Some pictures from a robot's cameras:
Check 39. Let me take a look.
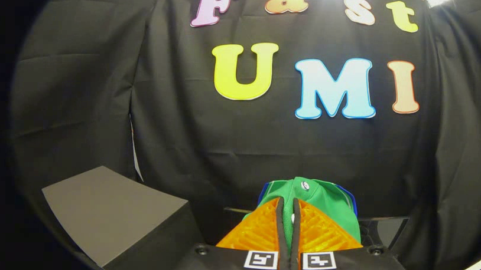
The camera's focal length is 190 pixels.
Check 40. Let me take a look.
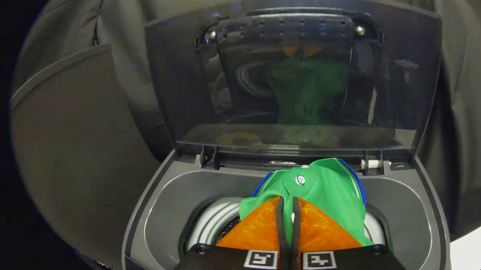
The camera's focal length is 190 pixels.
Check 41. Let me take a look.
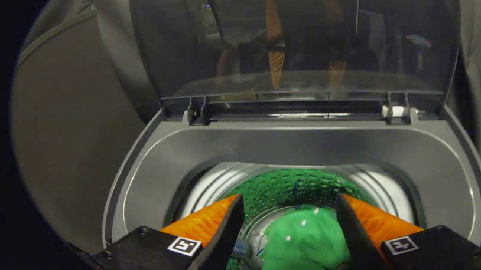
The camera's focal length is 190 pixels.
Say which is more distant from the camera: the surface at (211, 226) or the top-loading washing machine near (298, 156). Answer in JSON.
{"answer": "top-loading washing machine near (298, 156)"}
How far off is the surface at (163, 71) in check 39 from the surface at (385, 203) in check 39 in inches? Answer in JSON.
{"answer_in": 54}
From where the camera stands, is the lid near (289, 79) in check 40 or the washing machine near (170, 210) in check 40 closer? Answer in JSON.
{"answer": "lid"}
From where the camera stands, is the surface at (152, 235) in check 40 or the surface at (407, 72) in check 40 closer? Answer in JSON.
{"answer": "surface at (407, 72) in check 40"}
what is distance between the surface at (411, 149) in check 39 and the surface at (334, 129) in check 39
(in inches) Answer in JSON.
{"answer_in": 17}
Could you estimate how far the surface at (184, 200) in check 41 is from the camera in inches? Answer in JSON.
{"answer_in": 9}
